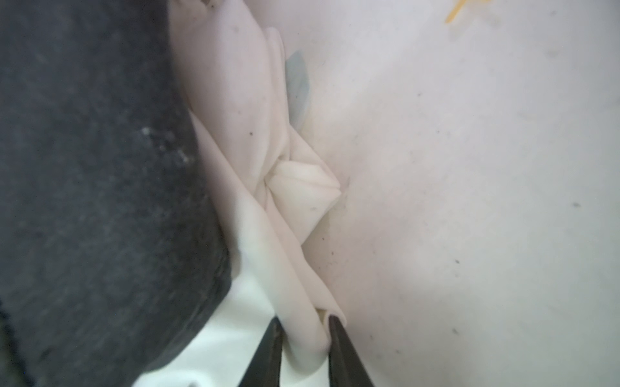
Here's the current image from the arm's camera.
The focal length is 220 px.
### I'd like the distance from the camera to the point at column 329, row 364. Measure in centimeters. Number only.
8.4

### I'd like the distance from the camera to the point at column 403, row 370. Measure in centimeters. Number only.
8.4

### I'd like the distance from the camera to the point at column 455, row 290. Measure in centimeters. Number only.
7.9

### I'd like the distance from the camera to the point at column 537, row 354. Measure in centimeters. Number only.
6.8

